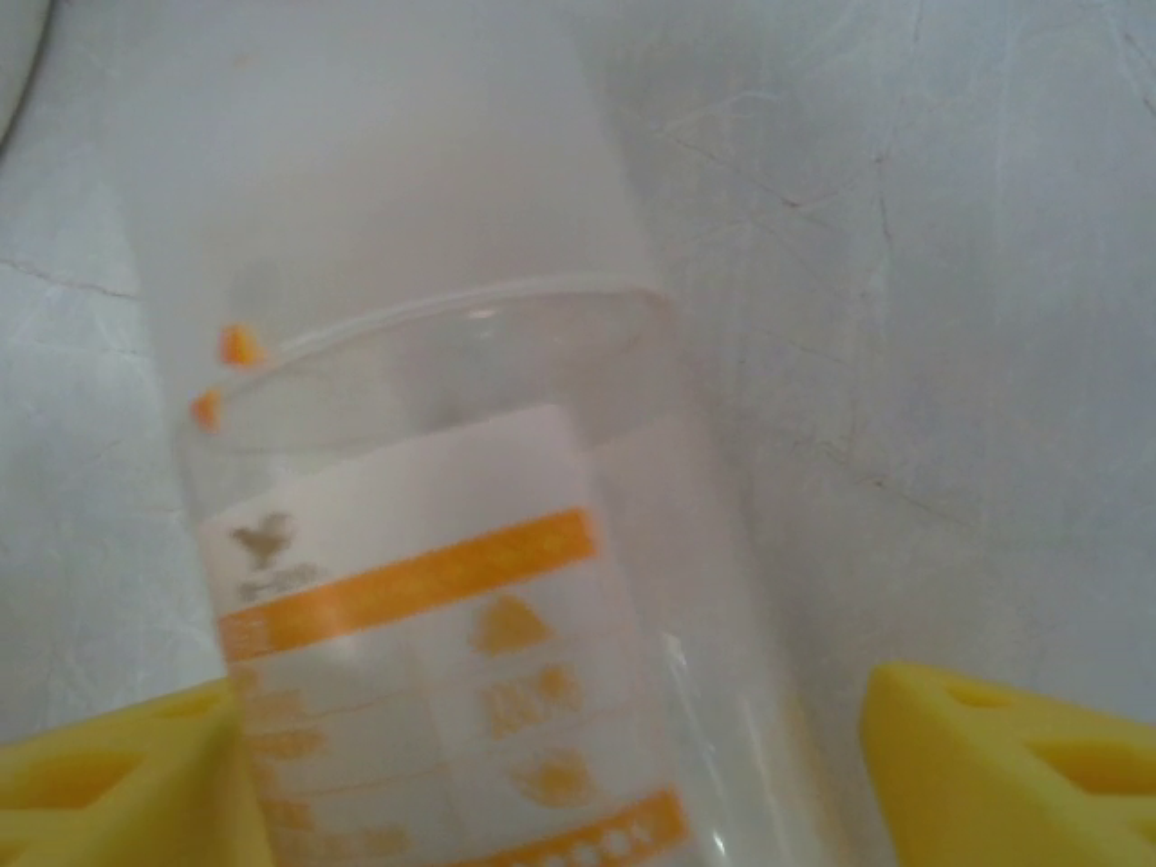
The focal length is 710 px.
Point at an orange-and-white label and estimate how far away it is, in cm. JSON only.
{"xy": [419, 596], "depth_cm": 5.4}
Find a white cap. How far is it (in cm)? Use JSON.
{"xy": [327, 163], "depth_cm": 11.4}
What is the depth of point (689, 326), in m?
0.110
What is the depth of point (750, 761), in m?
0.104
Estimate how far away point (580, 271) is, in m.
0.108
